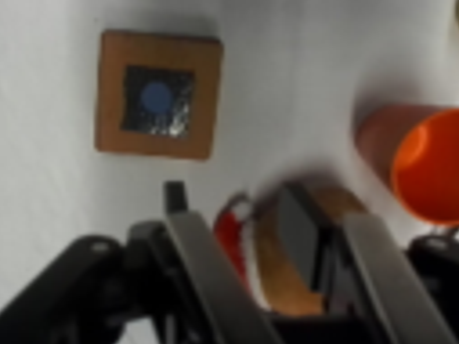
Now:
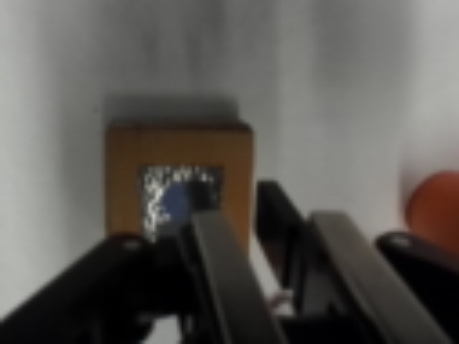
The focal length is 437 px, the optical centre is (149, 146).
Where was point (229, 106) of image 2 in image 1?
[208, 25]
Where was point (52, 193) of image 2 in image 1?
[56, 89]
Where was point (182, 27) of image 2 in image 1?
out of view
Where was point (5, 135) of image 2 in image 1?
[21, 36]
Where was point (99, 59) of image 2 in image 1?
out of view
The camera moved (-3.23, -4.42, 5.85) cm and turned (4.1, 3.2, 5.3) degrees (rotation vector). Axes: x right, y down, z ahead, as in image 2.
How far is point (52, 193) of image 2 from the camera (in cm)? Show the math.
Match in image 1: (56, 89)
Lens distortion: small
With the camera's turn undone = (56, 89) rotated by (-4.1, -3.2, -5.3) degrees = (27, 130)
Shift in y = 130 − 193 = -63 px
Pixels from centre = 130 − 146 = -16 px
Depth = (focal length × move down − pixels from centre × move ahead) ÷ shift = (437 × (-4.42) − (-16) × 5.85) ÷ (-63) = (-1931.54 − (-93.6)) ÷ (-63) = -1837.94 ÷ (-63) = 29.2 cm
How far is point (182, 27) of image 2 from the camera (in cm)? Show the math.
Match in image 1: out of view, so can't triangulate
Estimated depth ≈ 27.8 cm
